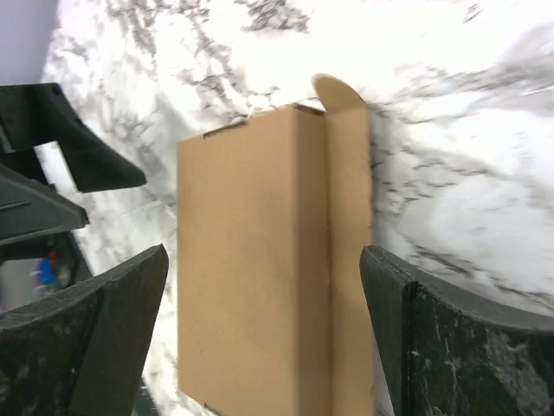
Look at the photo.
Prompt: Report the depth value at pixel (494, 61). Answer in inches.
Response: 6.4 in

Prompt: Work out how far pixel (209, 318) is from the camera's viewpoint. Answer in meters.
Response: 0.241 m

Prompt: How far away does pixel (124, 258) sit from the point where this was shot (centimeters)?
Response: 40.0 cm

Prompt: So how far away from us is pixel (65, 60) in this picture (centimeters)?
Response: 54.3 cm

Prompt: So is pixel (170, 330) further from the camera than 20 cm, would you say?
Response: yep

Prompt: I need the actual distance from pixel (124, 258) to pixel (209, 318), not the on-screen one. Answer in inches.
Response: 8.2 in

